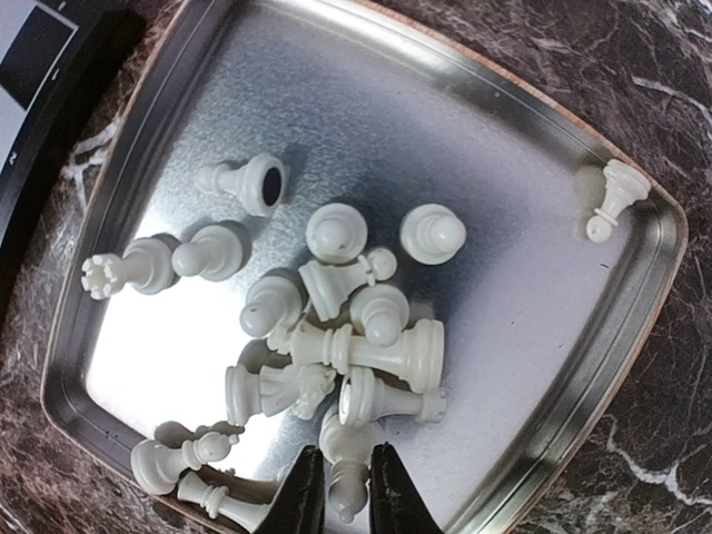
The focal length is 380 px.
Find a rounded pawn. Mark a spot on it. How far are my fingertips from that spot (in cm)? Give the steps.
Where the fingertips would meet: at (347, 461), depth ≈ 9.4 cm
Rounded pawn: at (337, 230), depth ≈ 9.7 cm
Forward = object depth - fingertip depth = 9.7 - 9.4 = 0.3 cm
Right of the fingertips ≈ -0.2 cm
Down from the fingertips ≈ -6.1 cm
Straight-line distance = √(forward² + right² + down²) = √(0.3² + (-0.2)² + (-6.1)²) = 6.1 cm
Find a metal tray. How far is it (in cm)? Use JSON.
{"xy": [389, 119], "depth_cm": 10.0}
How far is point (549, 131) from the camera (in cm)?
9.6
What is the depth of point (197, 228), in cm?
10.5
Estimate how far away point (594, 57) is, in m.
0.094
